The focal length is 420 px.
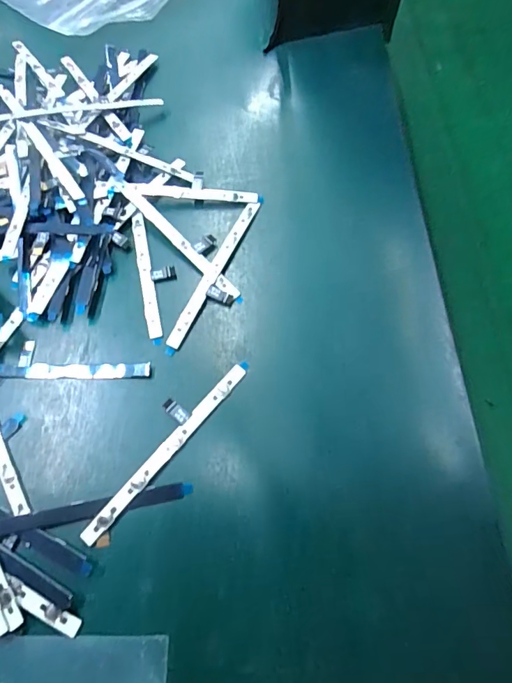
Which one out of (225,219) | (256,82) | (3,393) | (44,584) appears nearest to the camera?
(44,584)

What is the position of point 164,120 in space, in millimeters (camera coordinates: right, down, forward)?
(-37, -88, 167)

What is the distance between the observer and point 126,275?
137 mm

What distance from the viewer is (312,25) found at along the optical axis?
166 mm

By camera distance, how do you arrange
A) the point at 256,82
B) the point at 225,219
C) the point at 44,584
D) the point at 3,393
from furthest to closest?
the point at 256,82
the point at 225,219
the point at 3,393
the point at 44,584

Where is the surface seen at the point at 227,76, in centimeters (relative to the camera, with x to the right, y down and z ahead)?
(-1.2, -10.8, 17.1)

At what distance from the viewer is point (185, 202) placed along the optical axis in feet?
0.48

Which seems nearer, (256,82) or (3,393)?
(3,393)

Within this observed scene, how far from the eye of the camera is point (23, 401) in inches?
4.78

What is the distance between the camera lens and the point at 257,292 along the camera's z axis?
0.433 feet

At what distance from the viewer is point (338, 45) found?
165mm

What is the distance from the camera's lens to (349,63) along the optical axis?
0.536ft

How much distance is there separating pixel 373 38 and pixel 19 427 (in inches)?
7.42

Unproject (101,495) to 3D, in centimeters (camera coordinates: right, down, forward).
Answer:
(-4.0, 4.0, 10.8)

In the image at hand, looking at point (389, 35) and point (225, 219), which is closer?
point (225, 219)

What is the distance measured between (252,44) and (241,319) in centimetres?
12.5

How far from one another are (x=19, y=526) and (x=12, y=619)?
2.0 cm

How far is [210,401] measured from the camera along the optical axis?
118 millimetres

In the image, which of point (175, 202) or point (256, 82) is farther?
point (256, 82)

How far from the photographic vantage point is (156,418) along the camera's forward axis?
116 mm

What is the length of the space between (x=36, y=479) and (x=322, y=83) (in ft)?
0.55
